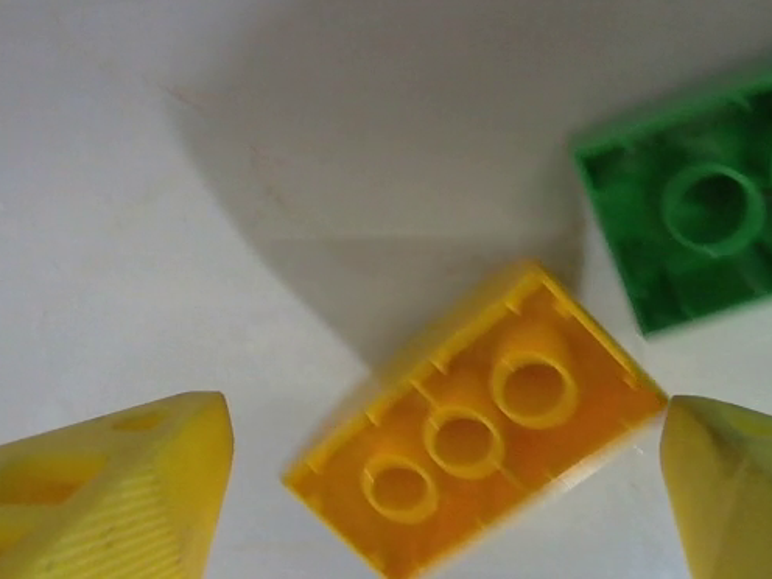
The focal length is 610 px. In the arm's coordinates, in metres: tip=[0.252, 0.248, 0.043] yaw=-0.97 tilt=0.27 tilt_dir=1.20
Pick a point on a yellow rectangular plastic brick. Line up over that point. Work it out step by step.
Yellow rectangular plastic brick: at (514, 388)
Spot straight below the gripper: (458, 390)
Gap right in the image: about 0.010 m
Gap up in the image: about 0.000 m
Image right, in the arm's axes = (cos(yaw), sin(yaw)) = (cos(-0.97), sin(-0.97)) = (0.565, -0.825)
Image up, in the arm's axes = (-sin(yaw), cos(yaw)) = (0.825, 0.565)
Move = gap right * image right + gap up * image up = 0.010 * (0.565, -0.825) + 0.000 * (0.825, 0.565) = (0.006, -0.008) m
New position = tip + move = (0.252, 0.248) + (0.006, -0.008) = (0.258, 0.240) m
Distance to move = sqrt(0.006^2 + (-0.008)^2) = 0.010 m
Already lined up (within 0.02 m)? 0.010 < 0.02, so yes
